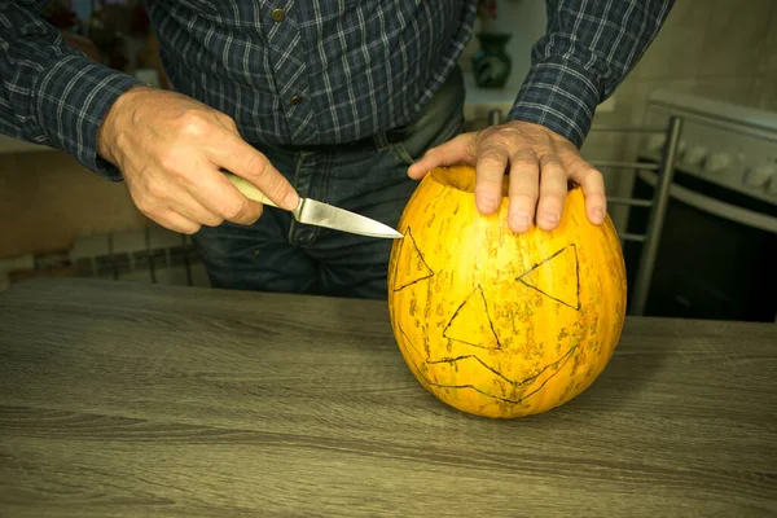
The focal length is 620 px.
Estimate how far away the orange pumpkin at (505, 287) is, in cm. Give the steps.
Edge pixels: (472, 168), (472, 414)
Real span: about 25.0 cm
Span in pixels = 414 - 168 = 246 px
Distance = focal length * real span / span in pixels = 620 * 25.0 / 246 = 63.0 cm
